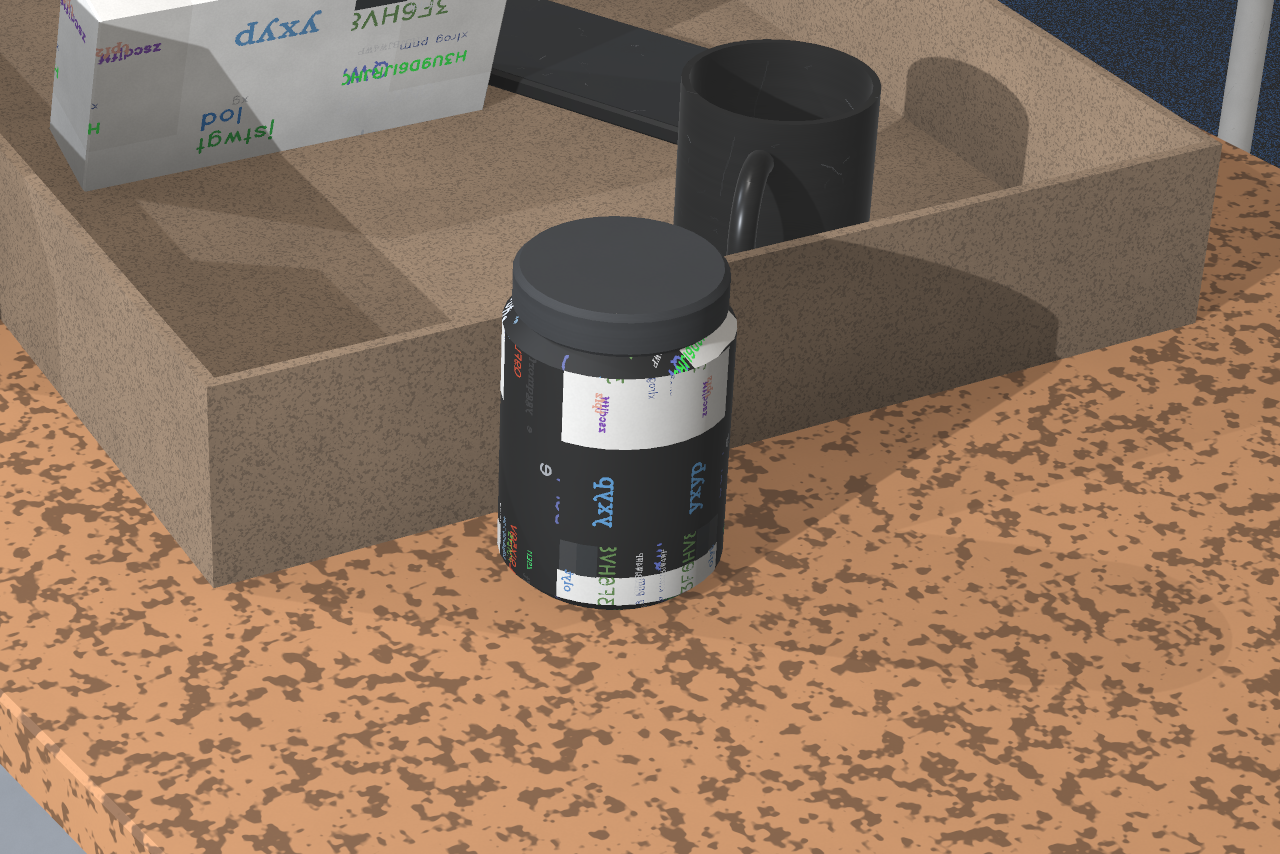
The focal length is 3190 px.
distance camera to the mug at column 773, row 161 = 1146 mm
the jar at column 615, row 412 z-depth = 978 mm
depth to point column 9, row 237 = 1134 mm
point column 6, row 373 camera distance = 1135 mm
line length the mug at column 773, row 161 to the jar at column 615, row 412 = 199 mm
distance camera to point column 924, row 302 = 1125 mm
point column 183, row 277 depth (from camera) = 1194 mm
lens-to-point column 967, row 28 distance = 1282 mm
